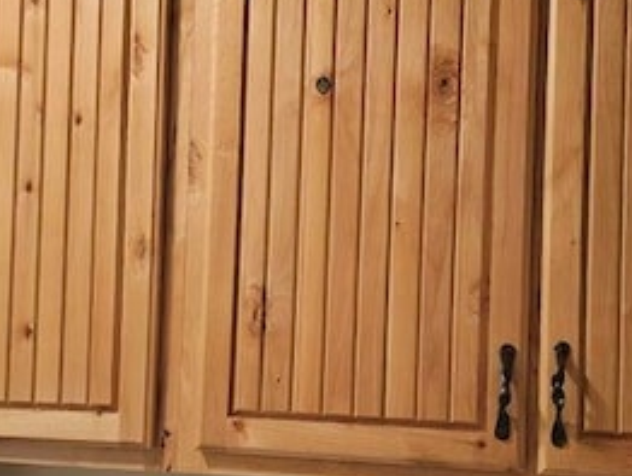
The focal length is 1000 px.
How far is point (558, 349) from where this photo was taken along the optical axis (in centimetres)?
130

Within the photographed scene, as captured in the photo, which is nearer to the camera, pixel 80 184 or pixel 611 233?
pixel 611 233

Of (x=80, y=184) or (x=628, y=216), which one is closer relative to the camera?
(x=628, y=216)

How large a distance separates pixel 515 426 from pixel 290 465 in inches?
13.2

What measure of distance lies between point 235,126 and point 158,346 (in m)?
0.35

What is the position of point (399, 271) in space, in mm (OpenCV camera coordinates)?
(116, 48, 1385)

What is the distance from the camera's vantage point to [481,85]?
4.53 ft

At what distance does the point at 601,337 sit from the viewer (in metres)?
1.30

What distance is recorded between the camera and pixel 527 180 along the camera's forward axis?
1.35m

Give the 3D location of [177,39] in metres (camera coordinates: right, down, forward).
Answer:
(-0.21, -0.30, 1.54)

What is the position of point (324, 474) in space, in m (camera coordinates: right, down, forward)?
(0.01, 0.34, 1.42)

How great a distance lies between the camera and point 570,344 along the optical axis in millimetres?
1303

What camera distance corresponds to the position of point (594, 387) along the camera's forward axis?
1.29 m

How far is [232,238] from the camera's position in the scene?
147 centimetres

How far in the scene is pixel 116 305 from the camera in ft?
4.95

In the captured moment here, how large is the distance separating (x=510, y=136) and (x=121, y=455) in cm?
74

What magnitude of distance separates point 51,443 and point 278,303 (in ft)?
1.42

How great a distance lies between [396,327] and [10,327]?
611 millimetres

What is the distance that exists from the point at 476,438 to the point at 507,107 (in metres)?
0.45

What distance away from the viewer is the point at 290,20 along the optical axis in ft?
4.85
